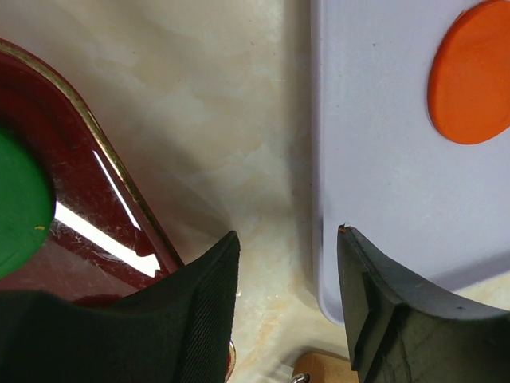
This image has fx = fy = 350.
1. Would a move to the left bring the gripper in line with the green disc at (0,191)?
yes
